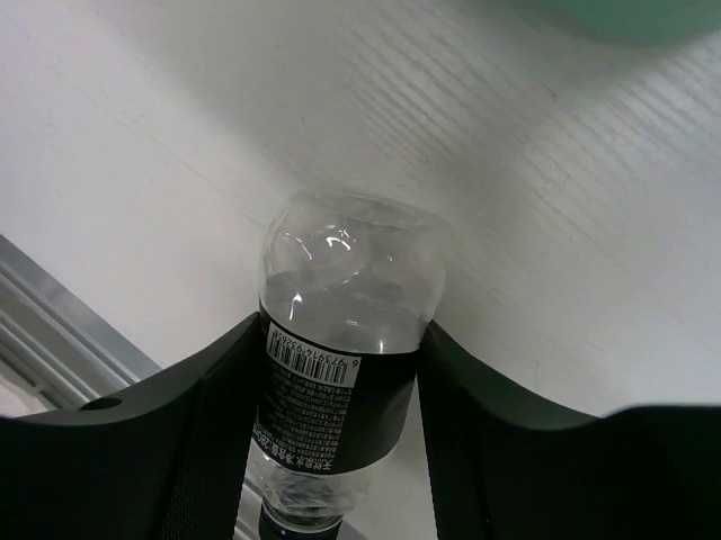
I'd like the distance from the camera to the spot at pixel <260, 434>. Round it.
Relative to the camera, the spot at pixel <260, 434> sits at a depth of 13 cm.
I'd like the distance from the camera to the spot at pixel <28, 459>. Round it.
Relative to the camera, the spot at pixel <28, 459> sits at a depth of 5 cm.
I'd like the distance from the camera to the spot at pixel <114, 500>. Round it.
Relative to the camera, the spot at pixel <114, 500> sits at a depth of 6 cm.
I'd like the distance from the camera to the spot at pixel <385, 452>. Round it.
Relative to the camera, the spot at pixel <385, 452> sits at a depth of 14 cm.
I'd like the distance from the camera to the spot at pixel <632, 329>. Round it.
Relative to the camera, the spot at pixel <632, 329> sits at a depth of 15 cm.
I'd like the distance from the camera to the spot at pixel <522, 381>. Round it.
Relative to the camera, the spot at pixel <522, 381> sits at a depth of 17 cm.
